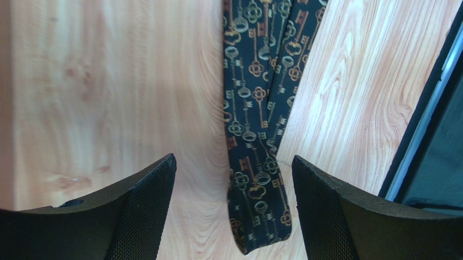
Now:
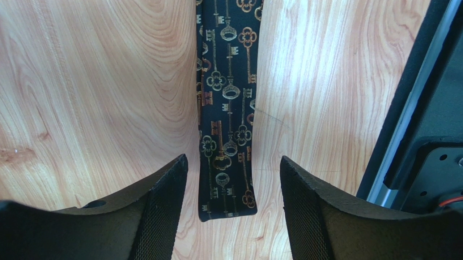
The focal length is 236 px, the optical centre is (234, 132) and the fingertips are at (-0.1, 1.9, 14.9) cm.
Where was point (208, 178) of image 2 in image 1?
[248, 209]
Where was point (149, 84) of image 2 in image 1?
[206, 136]
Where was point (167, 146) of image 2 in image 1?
[208, 187]
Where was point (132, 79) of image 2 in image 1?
[194, 131]
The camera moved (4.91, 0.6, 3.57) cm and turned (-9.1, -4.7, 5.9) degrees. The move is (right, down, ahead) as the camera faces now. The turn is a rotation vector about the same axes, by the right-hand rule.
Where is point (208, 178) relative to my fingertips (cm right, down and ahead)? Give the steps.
Match in image 1: (248, 209)
Lens distortion: small
Corrected for the turn = (248, 209) rotated by (9.1, 4.7, -5.9) degrees = (272, 167)
Shift in x = 272 − 208 = 64 px
Pixels from centre = 272 − 234 = 38 px
Depth = (focal length × move right − pixels from centre × move ahead) ÷ shift = (236 × 4.91 − 38 × 3.57) ÷ 64 = (1158.76 − 135.66) ÷ 64 = 1023.1 ÷ 64 = 16.0 cm
Right of the camera = (x − centre x) × depth ÷ focal length = (208 − 234) × 16.0 ÷ 236 = -1.8 cm
Down from the camera = (y − centre y) × depth ÷ focal length = (178 − 132) × 16.0 ÷ 236 = 3.1 cm
Offset = (right, down, depth) − fingertips = (-1.8, 3.1, 16.0) − (-0.1, 1.9, 14.9) = (-1.7, 1.2, 1.1) cm
If I closed now, would that point be between the fingertips? maybe
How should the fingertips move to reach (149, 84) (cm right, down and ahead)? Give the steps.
Match in image 1: (206, 136)
Lens distortion: small
Corrected for the turn = (206, 136) rotated by (9.1, 4.7, -5.9) degrees = (224, 100)
Shift in x = 224 − 149 = 75 px
Pixels from centre = 224 − 234 = -10 px
Depth = (focal length × move right − pixels from centre × move ahead) ÷ shift = (236 × 4.91 − (-10) × 3.57) ÷ 75 = (1158.76 − (-35.7)) ÷ 75 = 1194.46 ÷ 75 = 15.9 cm
Right of the camera = (x − centre x) × depth ÷ focal length = (149 − 234) × 15.9 ÷ 236 = -5.7 cm
Down from the camera = (y − centre y) × depth ÷ focal length = (84 − 132) × 15.9 ÷ 236 = -3.2 cm
Offset = (right, down, depth) − fingertips = (-5.7, -3.2, 15.9) − (-0.1, 1.9, 14.9) = (-5.6, -5.1, 1.0) cm
If I closed now, would that point be between the fingertips? no
